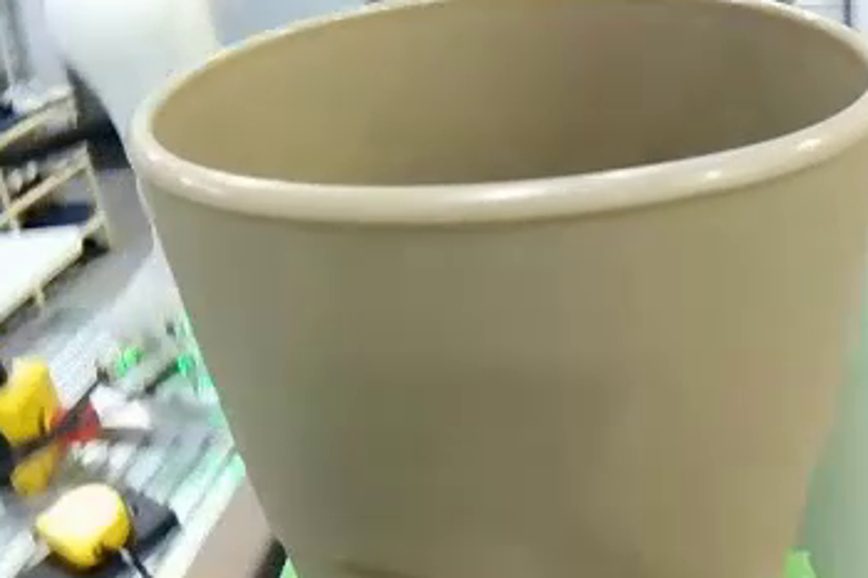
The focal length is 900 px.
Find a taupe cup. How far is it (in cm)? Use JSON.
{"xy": [514, 251], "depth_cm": 6.3}
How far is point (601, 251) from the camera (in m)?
0.063
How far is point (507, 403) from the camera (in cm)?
7.1
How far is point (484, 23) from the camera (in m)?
0.124
